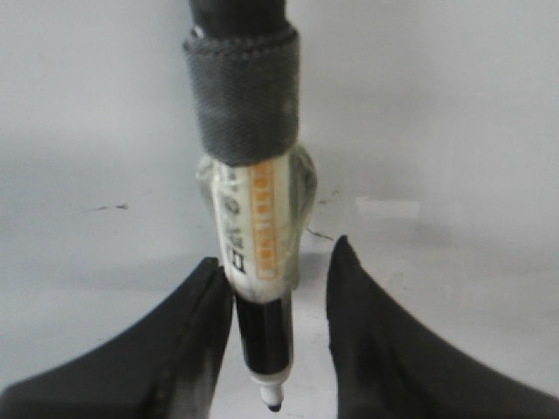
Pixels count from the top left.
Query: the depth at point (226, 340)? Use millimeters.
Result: 113
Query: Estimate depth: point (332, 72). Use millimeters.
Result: 99
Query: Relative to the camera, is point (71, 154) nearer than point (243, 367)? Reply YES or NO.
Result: YES
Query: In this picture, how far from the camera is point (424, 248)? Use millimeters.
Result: 137
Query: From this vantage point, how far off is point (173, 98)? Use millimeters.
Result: 102
